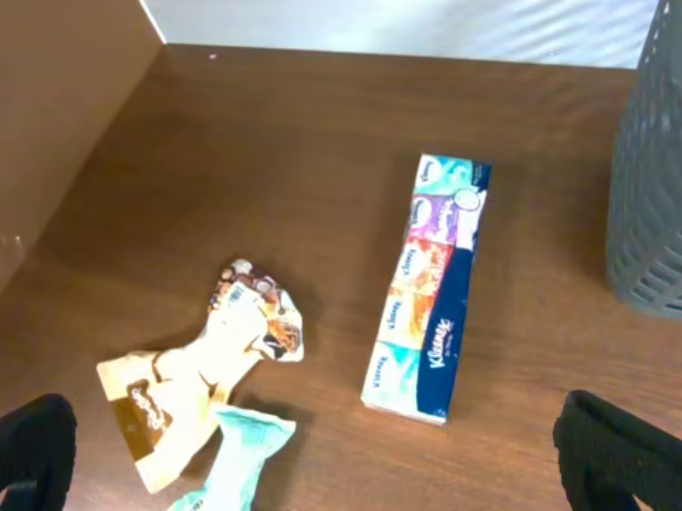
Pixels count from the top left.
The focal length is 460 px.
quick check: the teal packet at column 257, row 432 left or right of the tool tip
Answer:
left
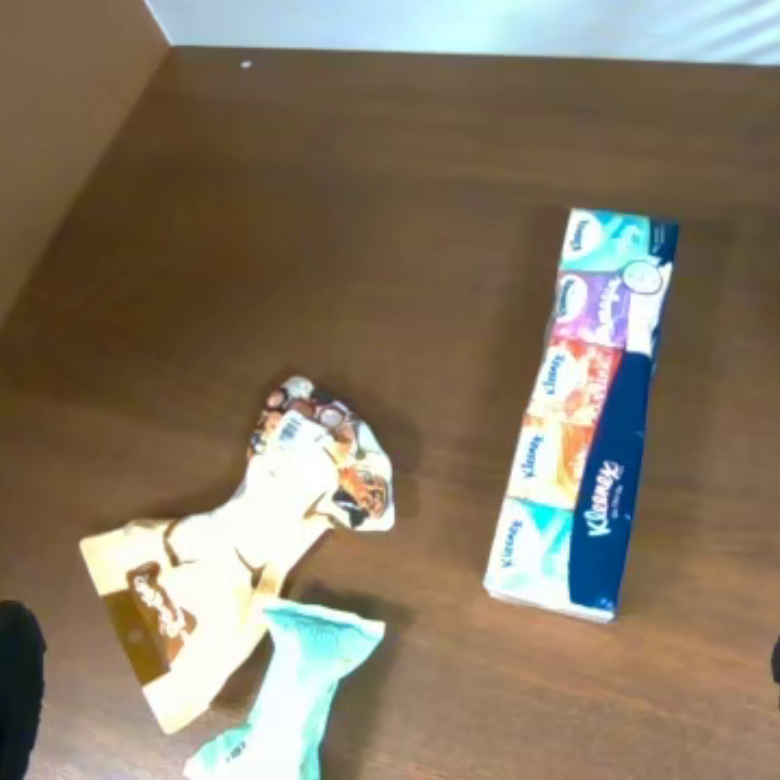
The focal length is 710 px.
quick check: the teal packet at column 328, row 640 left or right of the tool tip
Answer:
left
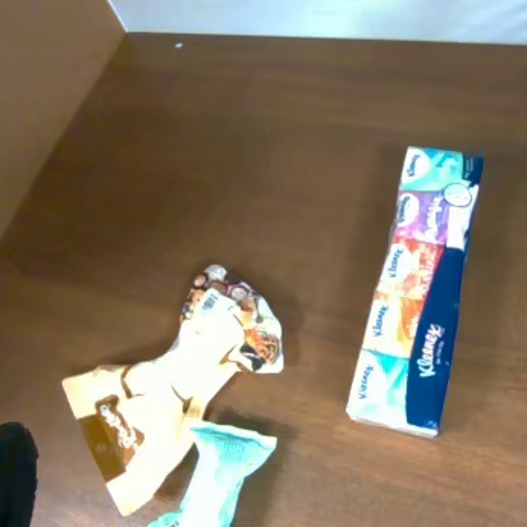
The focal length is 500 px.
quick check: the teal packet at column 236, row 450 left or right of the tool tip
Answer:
left
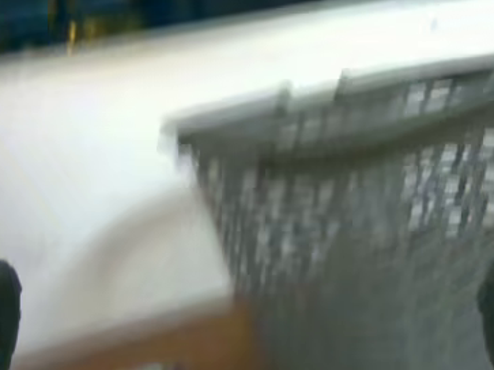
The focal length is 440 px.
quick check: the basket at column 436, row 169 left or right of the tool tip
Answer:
right
